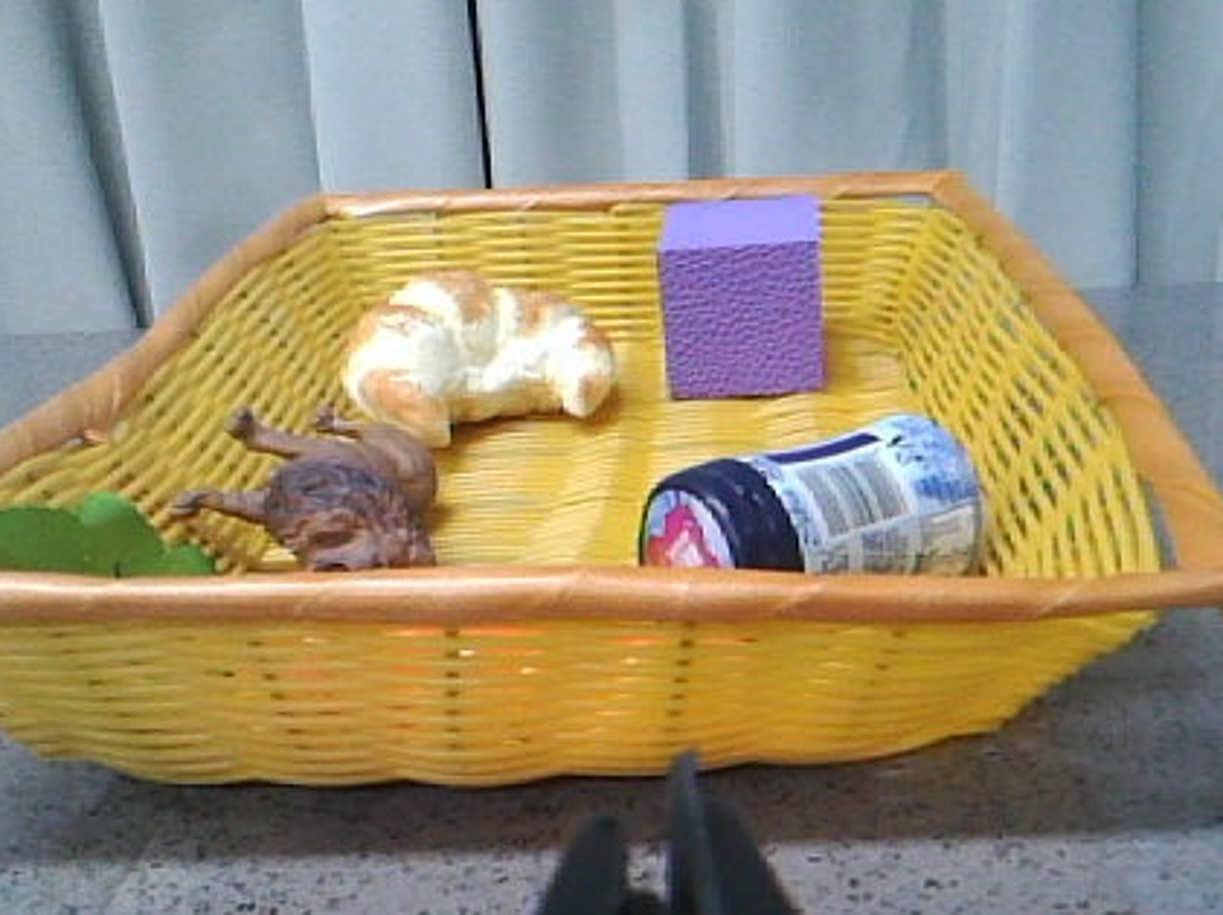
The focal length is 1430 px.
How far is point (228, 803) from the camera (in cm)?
32.2
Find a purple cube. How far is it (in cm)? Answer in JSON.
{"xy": [745, 297], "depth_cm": 52.6}
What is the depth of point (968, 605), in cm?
26.2
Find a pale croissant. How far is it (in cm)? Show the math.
Pixel: (472, 350)
Endpoints: (340, 380), (594, 328)
Size in the image = √((594 - 340)² + (380 - 328)²) = 259 px
Actual size ≈ 9.5 cm
Distance from the camera = focal length × actual size / size in the image = 1430 × 9.5 / 259 = 52.5 cm
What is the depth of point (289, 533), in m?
0.399
